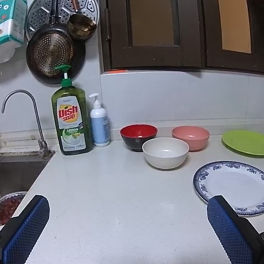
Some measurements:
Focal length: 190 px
What's the 3D distance the green plate at pixel (249, 143) to the dish soap bottle at pixel (70, 120)? Tell me briefly.
About 63.2 centimetres, straight-line.
What's the 3D distance the white pump bottle at pixel (99, 124) to the white counter at pixel (117, 210)? Tell me briefly.
About 33.6 centimetres, straight-line.
What's the 3D distance point (2, 157) to point (137, 113)? Tell me briefly.
About 57.3 centimetres, straight-line.
What's the 3D distance point (82, 188) to point (192, 222)? Tell me briefly.
About 26.9 centimetres, straight-line.
What's the 3D distance point (212, 97) to point (246, 239)? Tell me briefly.
About 69.5 centimetres, straight-line.
Check if the white pump bottle at pixel (99, 124) is closer to camera than point (91, 209).
No
What's the camera depth reading for the green plate at pixel (249, 143)? Answer in a sentence.
I'd estimate 61.5 centimetres.
Hey, which is nearer the camera, the white counter at pixel (117, 210) or point (2, 157)? Answer in a sentence.
It's the white counter at pixel (117, 210).
